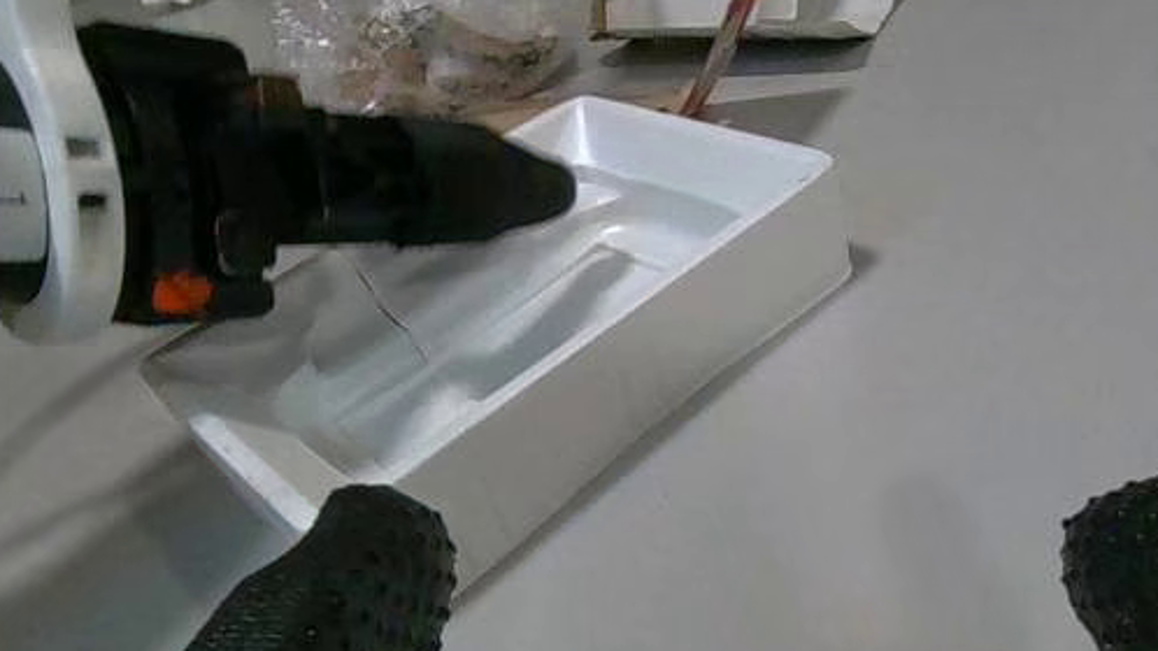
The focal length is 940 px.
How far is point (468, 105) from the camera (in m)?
0.399
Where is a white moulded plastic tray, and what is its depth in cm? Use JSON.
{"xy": [473, 377], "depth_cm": 24.8}
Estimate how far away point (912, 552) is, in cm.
18.0
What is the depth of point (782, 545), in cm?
18.9
